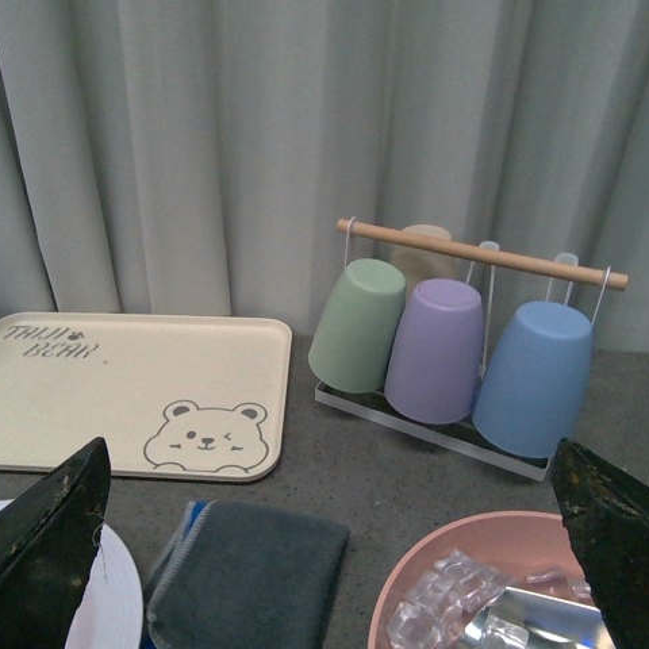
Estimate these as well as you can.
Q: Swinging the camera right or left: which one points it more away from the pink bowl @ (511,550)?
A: left
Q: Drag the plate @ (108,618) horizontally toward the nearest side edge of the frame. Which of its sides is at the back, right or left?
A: right
